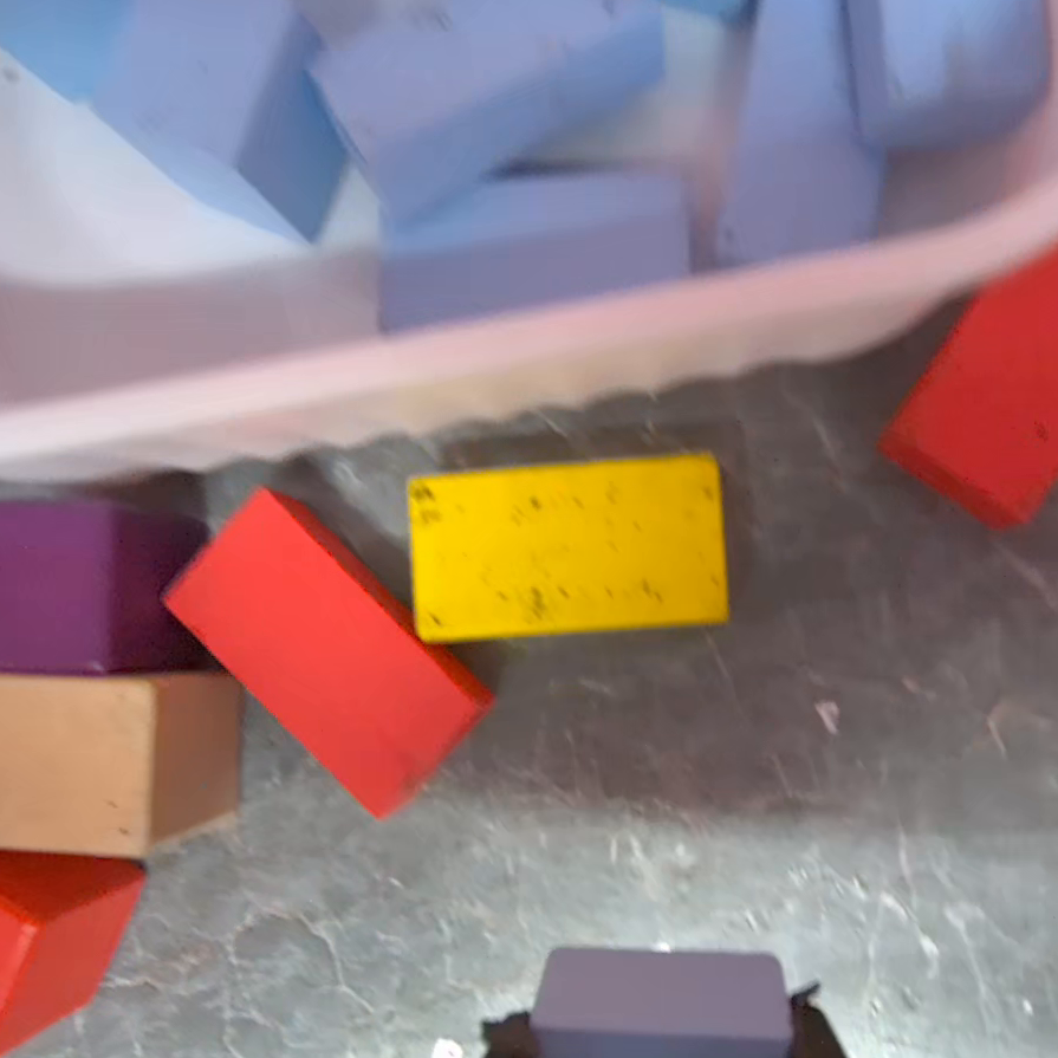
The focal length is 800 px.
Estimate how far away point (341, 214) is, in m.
0.168
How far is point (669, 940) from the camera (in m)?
0.163
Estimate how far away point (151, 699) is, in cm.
14.2
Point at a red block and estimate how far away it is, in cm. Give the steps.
Pixel: (294, 615)
Endpoints: (216, 538), (440, 762)
Size in pixels = sqrt((440 - 216)^2 + (762 - 538)^2) = 317 px
Real size ≈ 6.0 cm
Depth = focal length * real size / size in pixels = 800 * 6.0 / 317 = 15.1 cm
